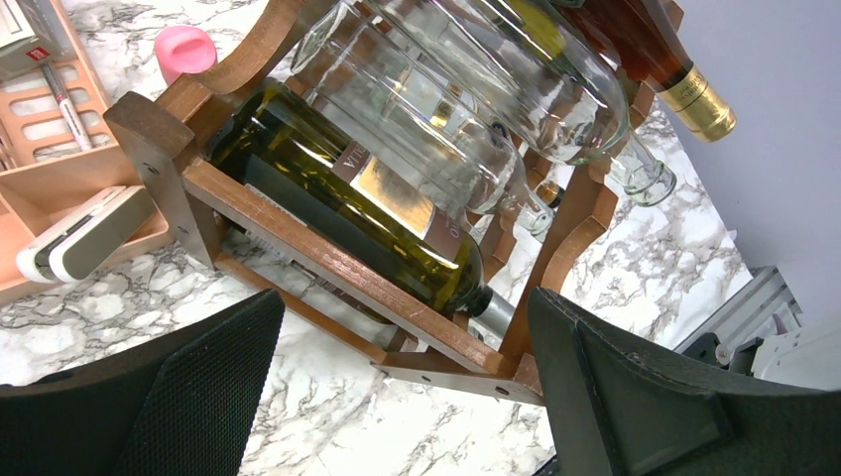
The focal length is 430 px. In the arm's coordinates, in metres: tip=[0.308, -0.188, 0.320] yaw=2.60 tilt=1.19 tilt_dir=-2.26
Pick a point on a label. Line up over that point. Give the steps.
Label: at (360, 169)
Going straight down, the gripper lands at: (301, 346)
Error right in the image ≈ 0.007 m
Error up in the image ≈ 0.100 m
Image right, in the arm's axes = (cos(yaw), sin(yaw)) = (cos(2.60), sin(2.60)) = (-0.857, 0.516)
Image up, in the arm's axes = (-sin(yaw), cos(yaw)) = (-0.516, -0.857)
Move = error right × image right + error up × image up = 0.007 × (-0.857, 0.516) + 0.100 × (-0.516, -0.857) = (-0.058, -0.082) m
New position = tip + move = (0.308, -0.188) + (-0.058, -0.082) = (0.250, -0.270) m
Length of the move = √((-0.058)² + (-0.082)²) = 0.100 m
Lined up already (within 0.02 m)? 0.100 ≥ 0.02, so no
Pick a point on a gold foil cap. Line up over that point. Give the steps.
Gold foil cap: at (702, 108)
Going straight down, the gripper lands at: (301, 346)
Error right in the image ≈ 0.247 m
Error up in the image ≈ 0.163 m
Image right, in the arm's axes = (cos(yaw), sin(yaw)) = (cos(2.60), sin(2.60)) = (-0.857, 0.516)
Image up, in the arm's axes = (-sin(yaw), cos(yaw)) = (-0.516, -0.857)
Move = error right × image right + error up × image up = 0.247 × (-0.857, 0.516) + 0.163 × (-0.516, -0.857) = (-0.296, -0.012) m
New position = tip + move = (0.308, -0.188) + (-0.296, -0.012) = (0.012, -0.200) m
Length of the move = √((-0.296)² + (-0.012)²) = 0.296 m
Lined up already (within 0.02 m)? 0.296 ≥ 0.02, so no
